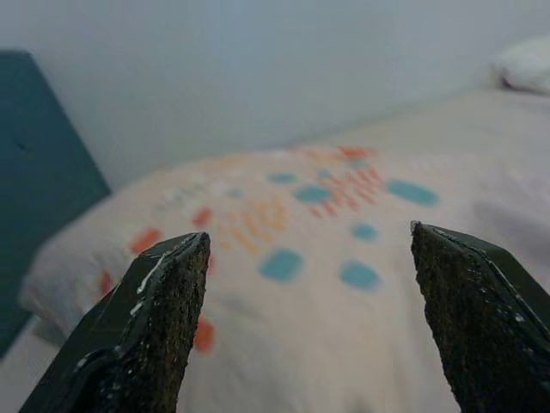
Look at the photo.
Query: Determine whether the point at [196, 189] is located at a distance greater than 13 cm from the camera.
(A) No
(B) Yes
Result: B
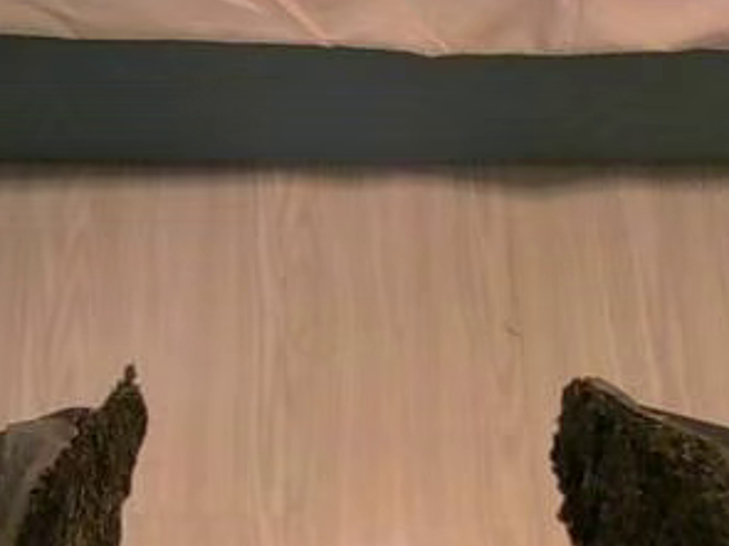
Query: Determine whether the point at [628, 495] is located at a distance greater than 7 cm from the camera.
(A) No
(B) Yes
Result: B
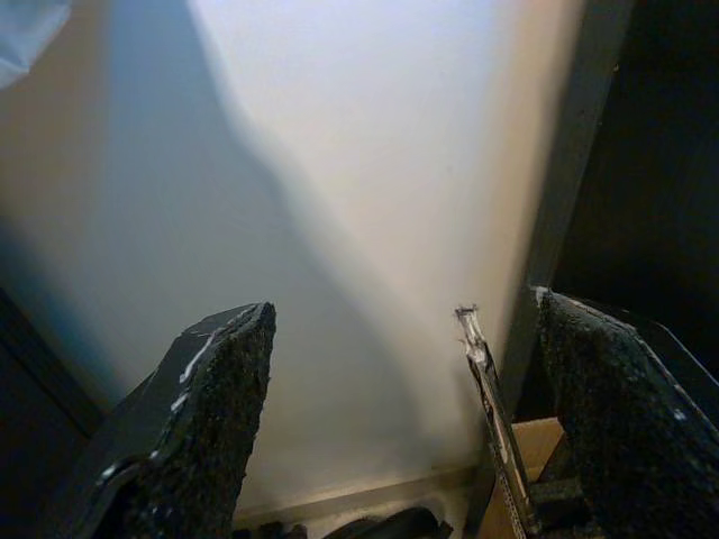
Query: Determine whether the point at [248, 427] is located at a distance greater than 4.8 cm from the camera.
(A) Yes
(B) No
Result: A
